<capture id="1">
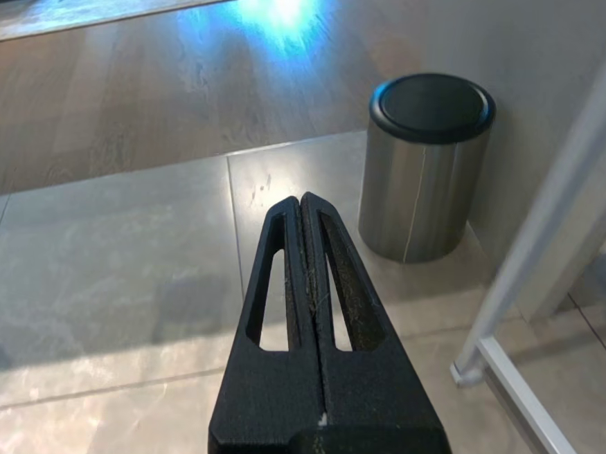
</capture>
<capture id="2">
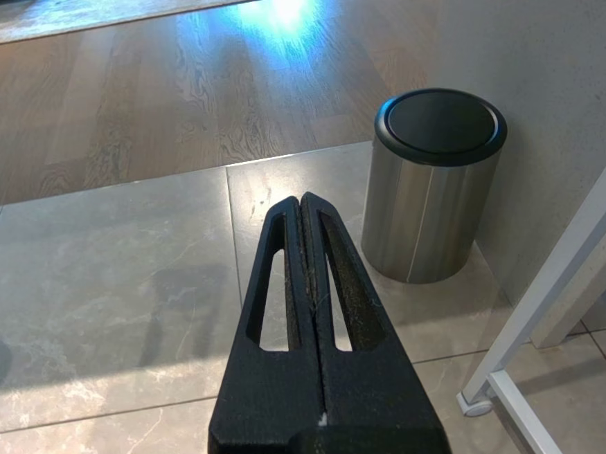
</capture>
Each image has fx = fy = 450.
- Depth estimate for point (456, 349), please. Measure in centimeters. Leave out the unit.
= 80.0
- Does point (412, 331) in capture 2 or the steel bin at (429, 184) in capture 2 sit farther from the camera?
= point (412, 331) in capture 2
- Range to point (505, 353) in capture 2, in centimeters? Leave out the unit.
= 56.5
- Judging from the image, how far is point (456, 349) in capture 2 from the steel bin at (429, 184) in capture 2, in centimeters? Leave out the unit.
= 30.3
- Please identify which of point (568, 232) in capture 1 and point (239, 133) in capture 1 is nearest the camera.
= point (568, 232) in capture 1
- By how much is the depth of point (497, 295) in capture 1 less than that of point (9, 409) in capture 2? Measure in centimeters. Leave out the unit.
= 18.3
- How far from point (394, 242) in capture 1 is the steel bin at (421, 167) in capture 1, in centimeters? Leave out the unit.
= 19.5
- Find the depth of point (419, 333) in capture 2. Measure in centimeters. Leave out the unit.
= 82.2
